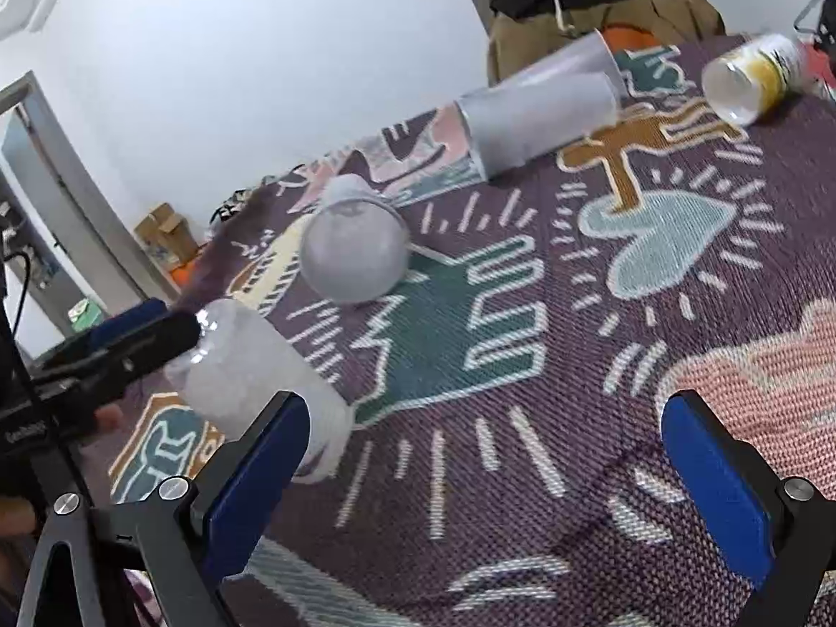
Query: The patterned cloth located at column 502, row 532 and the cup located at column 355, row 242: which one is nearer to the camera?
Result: Pretty sure it's the patterned cloth.
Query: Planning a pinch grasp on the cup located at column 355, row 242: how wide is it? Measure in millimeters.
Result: I'd say 83 mm.
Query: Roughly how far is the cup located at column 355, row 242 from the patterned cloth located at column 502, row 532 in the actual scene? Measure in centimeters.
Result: Looks like 22.8 cm.
